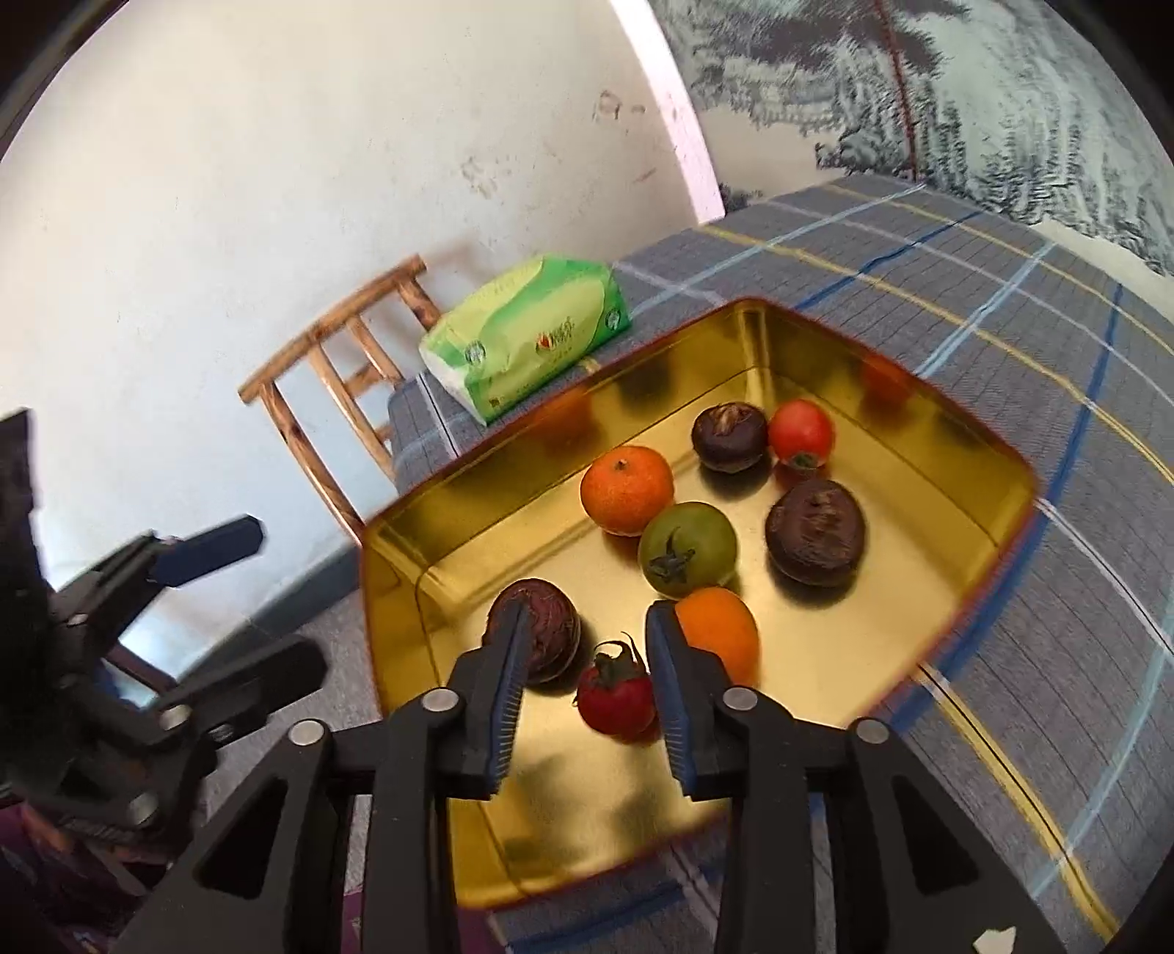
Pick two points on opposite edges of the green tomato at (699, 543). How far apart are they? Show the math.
Physical span ≈ 3.6 cm
Edge pixels: (640, 562), (735, 533)
Span in pixels = sqrt((735 - 640)^2 + (562 - 533)^2) = 99 px
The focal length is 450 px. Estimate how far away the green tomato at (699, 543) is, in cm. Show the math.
Distance from the camera = focal length * physical span / span in pixels = 450 * 3.6 / 99 = 16.4 cm
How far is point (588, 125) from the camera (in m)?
0.704
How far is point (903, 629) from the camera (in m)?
0.133
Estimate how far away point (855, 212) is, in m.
0.349
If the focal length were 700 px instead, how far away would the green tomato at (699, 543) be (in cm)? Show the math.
Distance from the camera = focal length * physical span / span in pixels = 700 * 3.6 / 99 = 25.5 cm
